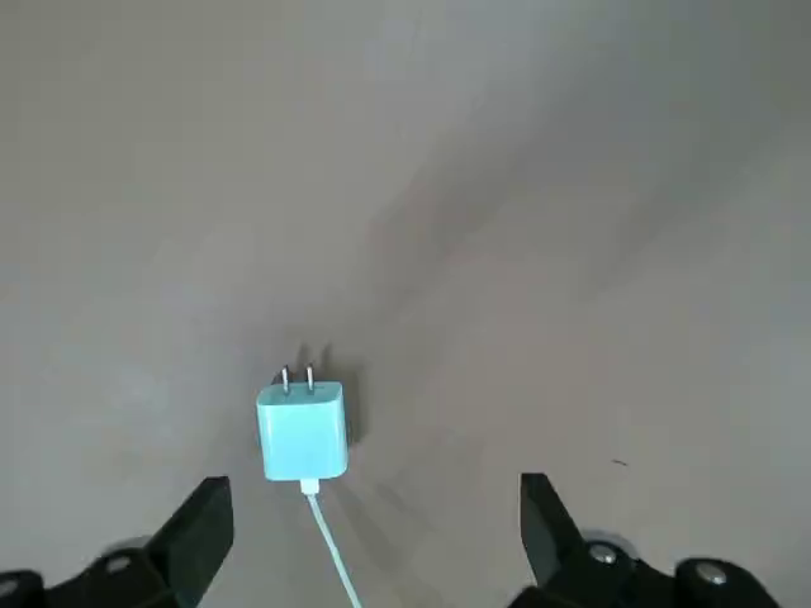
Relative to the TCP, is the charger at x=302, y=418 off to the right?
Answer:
No
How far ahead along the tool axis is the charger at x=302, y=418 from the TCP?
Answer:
It's 8.7 centimeters.
